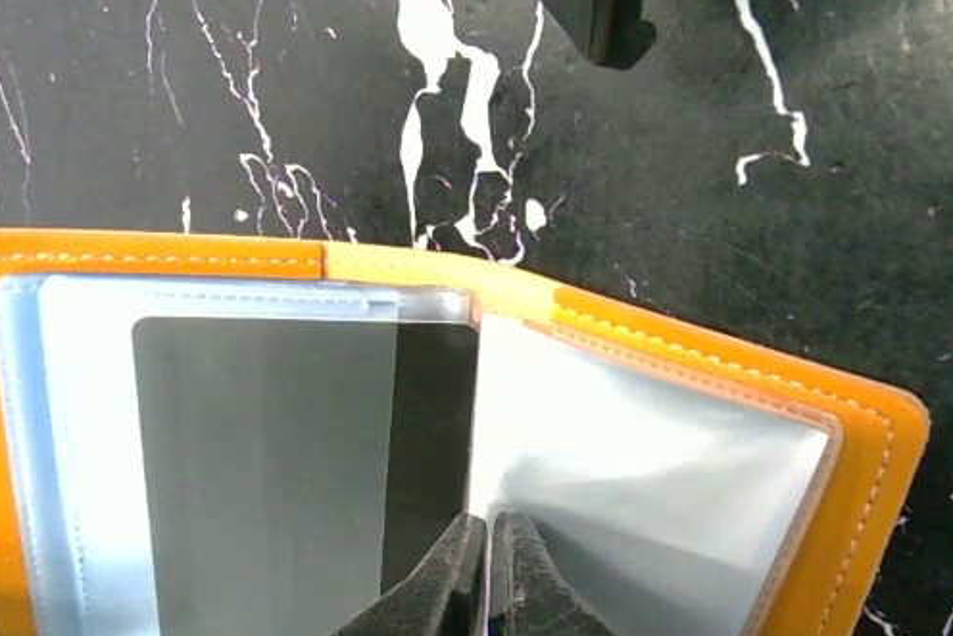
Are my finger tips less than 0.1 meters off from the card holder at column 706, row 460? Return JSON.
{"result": true}
